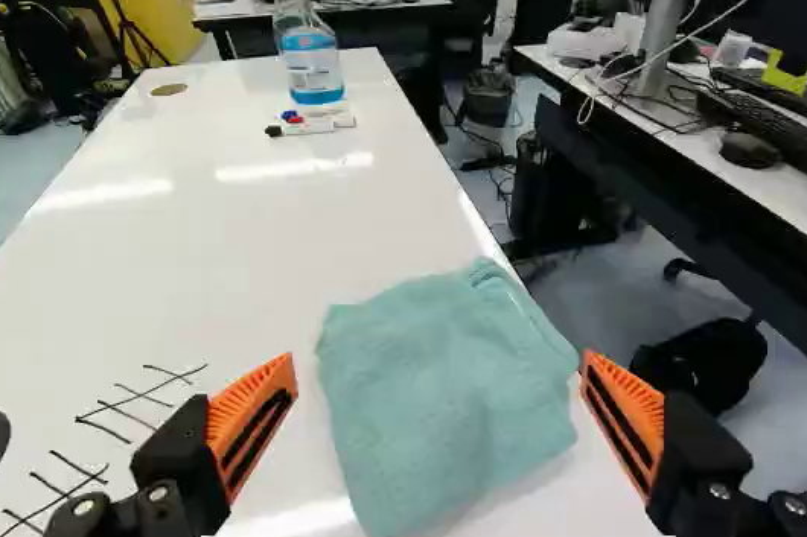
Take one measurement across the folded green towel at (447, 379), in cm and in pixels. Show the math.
Actual size: about 17.1 cm
Edges: (414, 279), (486, 496)
Apparent size = sqrt((486 - 414)^2 + (496 - 279)^2) = 229 px
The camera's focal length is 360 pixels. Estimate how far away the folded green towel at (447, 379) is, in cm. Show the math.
Depth = focal length * actual size / apparent size = 360 * 17.1 / 229 = 26.9 cm
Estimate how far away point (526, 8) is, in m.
2.918
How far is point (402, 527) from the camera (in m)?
0.217
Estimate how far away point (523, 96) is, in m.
2.884
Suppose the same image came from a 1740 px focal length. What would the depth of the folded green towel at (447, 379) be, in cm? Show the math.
Depth = focal length * actual size / apparent size = 1740 * 17.1 / 229 = 129.9 cm
